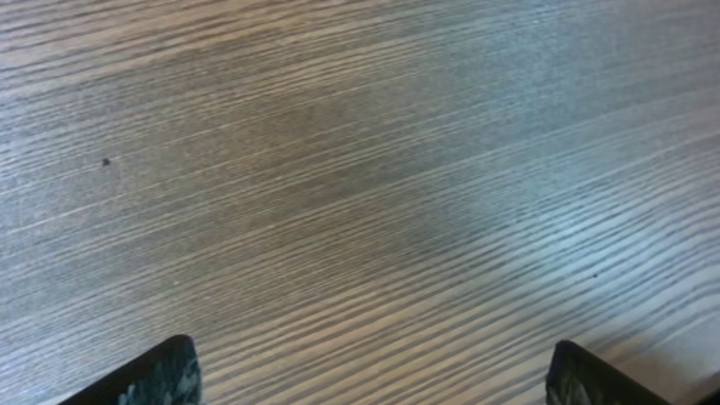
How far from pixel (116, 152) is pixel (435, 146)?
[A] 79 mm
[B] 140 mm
[B] 140 mm

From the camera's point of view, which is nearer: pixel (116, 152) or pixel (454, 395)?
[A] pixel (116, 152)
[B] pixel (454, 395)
[A] pixel (116, 152)

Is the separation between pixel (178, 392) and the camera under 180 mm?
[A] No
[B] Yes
[B] Yes

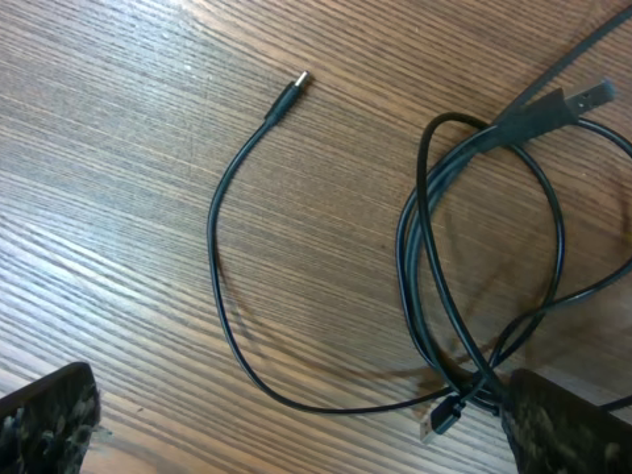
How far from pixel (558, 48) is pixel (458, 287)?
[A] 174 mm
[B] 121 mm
[B] 121 mm

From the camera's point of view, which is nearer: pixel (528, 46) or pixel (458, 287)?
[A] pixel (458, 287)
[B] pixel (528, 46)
[B] pixel (528, 46)

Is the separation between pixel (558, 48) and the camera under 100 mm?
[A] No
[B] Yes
[A] No

